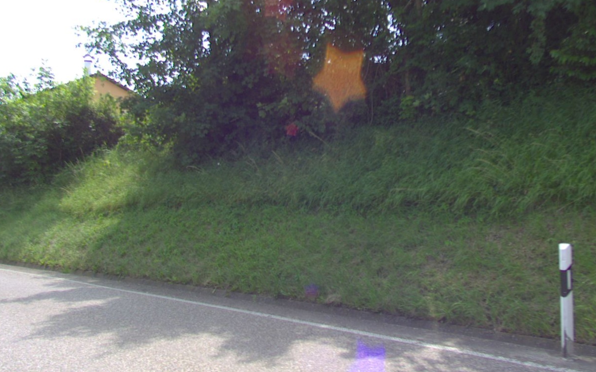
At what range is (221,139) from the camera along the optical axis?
1482cm

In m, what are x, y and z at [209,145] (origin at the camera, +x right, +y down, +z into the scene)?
(-2.43, -1.08, 13.69)

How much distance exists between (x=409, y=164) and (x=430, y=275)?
105 inches

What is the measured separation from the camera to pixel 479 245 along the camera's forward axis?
6917 millimetres

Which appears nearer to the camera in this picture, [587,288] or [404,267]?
[587,288]

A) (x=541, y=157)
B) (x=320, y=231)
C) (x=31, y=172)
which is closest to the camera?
(x=541, y=157)

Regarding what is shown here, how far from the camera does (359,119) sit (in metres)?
12.6

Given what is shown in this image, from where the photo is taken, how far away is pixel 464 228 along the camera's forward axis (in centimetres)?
718

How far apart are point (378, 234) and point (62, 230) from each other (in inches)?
397

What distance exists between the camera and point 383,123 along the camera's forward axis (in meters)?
11.4

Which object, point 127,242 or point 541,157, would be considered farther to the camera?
point 127,242

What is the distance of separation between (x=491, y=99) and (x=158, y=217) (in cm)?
793

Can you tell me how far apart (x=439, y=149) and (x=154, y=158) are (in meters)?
9.79

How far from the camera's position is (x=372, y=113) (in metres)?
11.6

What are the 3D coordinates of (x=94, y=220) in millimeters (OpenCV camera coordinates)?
(-5738, 948, 13869)

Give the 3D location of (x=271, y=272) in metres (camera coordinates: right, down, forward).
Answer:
(-0.45, 1.44, 8.37)

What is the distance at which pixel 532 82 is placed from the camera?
9806mm

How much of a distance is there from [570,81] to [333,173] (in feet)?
15.5

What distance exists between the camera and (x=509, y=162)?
7.93m

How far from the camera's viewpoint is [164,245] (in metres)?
10.7

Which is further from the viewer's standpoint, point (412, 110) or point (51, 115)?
point (51, 115)

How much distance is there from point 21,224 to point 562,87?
1565 cm

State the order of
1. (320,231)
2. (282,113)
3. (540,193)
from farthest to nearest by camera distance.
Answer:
1. (282,113)
2. (320,231)
3. (540,193)
